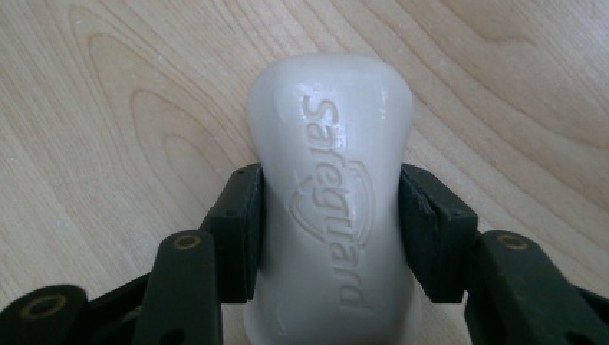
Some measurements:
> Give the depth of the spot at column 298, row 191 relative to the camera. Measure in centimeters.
7.6
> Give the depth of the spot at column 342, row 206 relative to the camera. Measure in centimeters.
7.4
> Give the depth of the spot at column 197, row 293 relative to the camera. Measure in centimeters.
5.3
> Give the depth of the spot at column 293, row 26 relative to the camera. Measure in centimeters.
11.9
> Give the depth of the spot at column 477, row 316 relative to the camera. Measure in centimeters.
6.5
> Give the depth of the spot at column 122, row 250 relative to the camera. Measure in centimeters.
11.2
